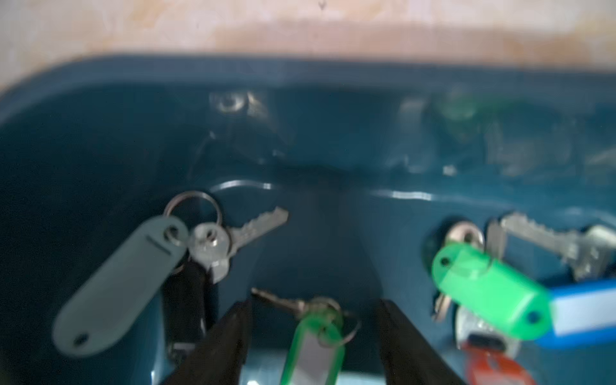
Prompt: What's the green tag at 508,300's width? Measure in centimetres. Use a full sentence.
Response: From the image, the width of the green tag at 508,300 is estimated at 2.2cm.

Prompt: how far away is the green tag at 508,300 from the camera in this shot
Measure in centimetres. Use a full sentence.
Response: Along the camera's viewing axis, the green tag at 508,300 is 8.5cm out.

